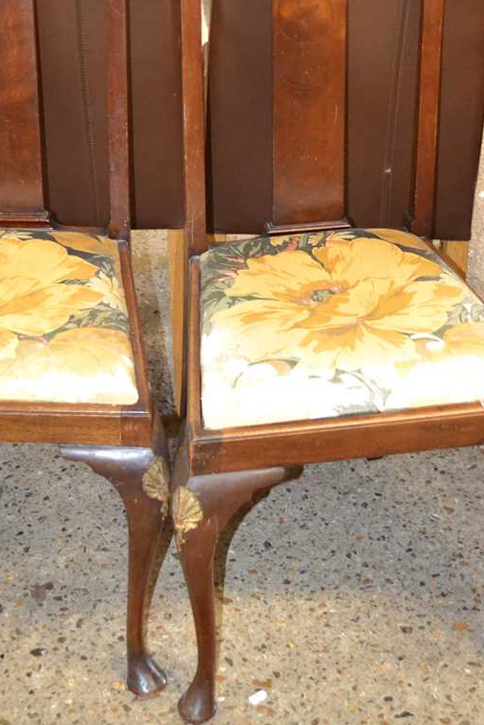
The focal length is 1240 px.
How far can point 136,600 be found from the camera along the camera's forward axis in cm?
160

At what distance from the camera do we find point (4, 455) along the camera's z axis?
6.81ft

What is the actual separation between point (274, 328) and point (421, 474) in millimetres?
632

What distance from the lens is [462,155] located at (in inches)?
72.3

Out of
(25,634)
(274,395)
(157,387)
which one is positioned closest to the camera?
(274,395)

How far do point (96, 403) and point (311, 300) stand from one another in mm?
319

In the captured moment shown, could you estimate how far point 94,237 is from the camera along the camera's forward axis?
5.77 feet

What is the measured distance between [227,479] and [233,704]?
0.39 meters

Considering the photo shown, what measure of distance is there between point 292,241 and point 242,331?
243 mm

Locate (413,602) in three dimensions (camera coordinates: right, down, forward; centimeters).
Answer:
(25, 35, 184)

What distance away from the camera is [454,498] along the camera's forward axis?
203 centimetres

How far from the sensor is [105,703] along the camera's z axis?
65.8 inches

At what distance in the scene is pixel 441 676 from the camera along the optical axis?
1729 millimetres

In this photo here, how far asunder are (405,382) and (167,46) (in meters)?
0.64

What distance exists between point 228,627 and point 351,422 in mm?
478

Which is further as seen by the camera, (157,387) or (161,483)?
(157,387)

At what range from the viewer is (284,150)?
1738mm

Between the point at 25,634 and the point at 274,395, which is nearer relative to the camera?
the point at 274,395

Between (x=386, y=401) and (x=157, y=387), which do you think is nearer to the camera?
(x=386, y=401)

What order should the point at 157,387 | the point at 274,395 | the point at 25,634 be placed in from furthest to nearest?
the point at 157,387 > the point at 25,634 > the point at 274,395

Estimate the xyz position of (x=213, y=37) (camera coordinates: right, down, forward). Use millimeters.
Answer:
(-40, -463, 1731)

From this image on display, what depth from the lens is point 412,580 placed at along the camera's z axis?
1.88m

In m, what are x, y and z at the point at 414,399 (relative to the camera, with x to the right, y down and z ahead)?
(0.20, 0.04, 1.47)
